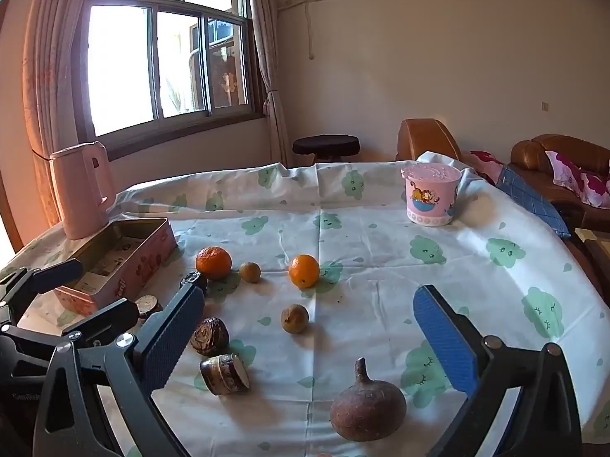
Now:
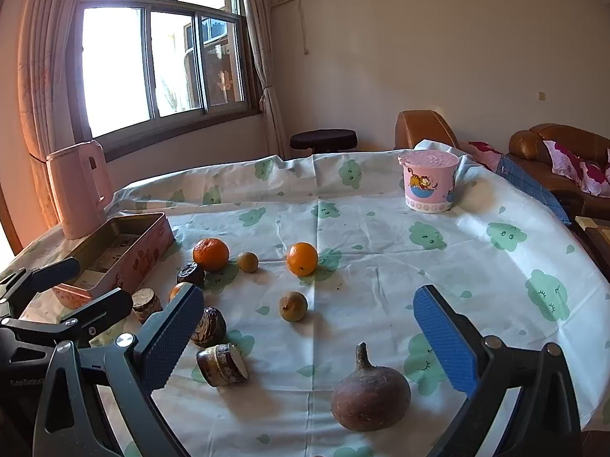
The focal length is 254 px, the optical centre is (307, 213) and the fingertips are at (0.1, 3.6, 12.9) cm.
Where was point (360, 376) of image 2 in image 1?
[359, 390]
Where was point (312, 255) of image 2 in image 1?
[313, 267]
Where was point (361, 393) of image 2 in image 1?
[360, 406]
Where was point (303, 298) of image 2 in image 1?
[305, 311]
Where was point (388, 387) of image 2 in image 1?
[385, 401]
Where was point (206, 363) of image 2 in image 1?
[210, 373]
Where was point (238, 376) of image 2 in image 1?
[240, 385]
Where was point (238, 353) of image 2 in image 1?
[240, 363]
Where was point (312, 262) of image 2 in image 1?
[313, 274]
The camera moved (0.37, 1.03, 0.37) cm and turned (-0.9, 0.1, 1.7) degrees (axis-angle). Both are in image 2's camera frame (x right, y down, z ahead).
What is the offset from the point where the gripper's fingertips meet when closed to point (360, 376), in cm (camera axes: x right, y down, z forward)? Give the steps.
Match in image 1: (359, 390)
Lens distortion: too large to triangulate
Estimated depth ≈ 12.4 cm
Right of the camera ≈ 3.1 cm
Down from the camera ≈ 9.6 cm
From the fingertips = (right, down, depth) − fingertips = (3.1, 9.6, 12.4) − (0.1, 3.6, 12.9) = (3.0, 6.0, -0.5) cm
If I closed now, would that point be between the fingertips? no
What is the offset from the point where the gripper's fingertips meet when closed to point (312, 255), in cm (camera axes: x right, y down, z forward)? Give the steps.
Match in image 1: (313, 267)
Lens distortion: small
Without the rotation = (313, 267) rotated by (0.9, -0.1, -1.7) degrees = (314, 263)
Disparity in y = 263 − 255 = 8 px, too small to triangulate
Estimated depth ≈ 27.5 cm
Right of the camera = (x − centre x) × depth ÷ focal length = (312 − 307) × 27.5 ÷ 254 = 0.5 cm
Down from the camera = (y − centre y) × depth ÷ focal length = (255 − 213) × 27.5 ÷ 254 = 4.5 cm
From the fingertips = (right, down, depth) − fingertips = (0.5, 4.5, 27.5) − (0.1, 3.6, 12.9) = (0.4, 0.9, 14.6) cm
If I closed now, would that point be between the fingertips? no
